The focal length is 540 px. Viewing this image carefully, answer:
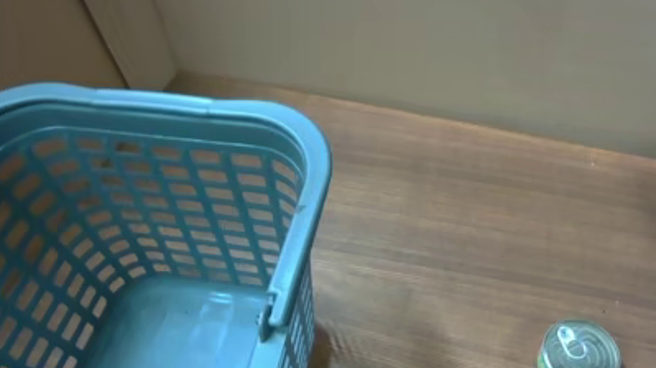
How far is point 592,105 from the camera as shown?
68.3 cm

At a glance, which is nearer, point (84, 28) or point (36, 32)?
point (36, 32)

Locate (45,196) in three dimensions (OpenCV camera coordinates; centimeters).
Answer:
(-25.0, 1.2, 49.5)

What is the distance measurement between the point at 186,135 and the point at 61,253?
198mm

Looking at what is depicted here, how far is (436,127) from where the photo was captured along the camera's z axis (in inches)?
30.30

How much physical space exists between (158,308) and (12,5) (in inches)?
14.65

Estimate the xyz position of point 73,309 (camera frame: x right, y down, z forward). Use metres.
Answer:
(-0.252, 0.126, 0.545)

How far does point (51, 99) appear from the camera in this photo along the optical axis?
0.444 meters

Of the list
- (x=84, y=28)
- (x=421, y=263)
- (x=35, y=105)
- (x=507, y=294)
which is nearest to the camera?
(x=35, y=105)

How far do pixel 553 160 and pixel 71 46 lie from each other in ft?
2.120

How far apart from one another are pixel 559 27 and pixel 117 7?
58.4cm

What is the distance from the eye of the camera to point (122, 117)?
0.435 meters

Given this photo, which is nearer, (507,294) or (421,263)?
(507,294)

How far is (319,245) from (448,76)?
296 millimetres

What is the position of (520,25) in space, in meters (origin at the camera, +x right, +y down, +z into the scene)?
(0.235, -0.193, 0.639)

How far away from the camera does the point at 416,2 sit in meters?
0.670

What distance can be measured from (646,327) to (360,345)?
1.027 ft

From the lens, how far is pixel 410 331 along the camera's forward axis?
1.891 ft

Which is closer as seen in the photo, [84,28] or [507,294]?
[507,294]

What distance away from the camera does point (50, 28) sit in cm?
68.1

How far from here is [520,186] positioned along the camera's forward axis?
0.684 metres

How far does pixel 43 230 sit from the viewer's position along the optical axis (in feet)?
1.649

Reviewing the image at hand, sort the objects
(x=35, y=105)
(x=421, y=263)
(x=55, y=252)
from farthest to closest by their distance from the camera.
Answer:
(x=421, y=263) > (x=55, y=252) > (x=35, y=105)
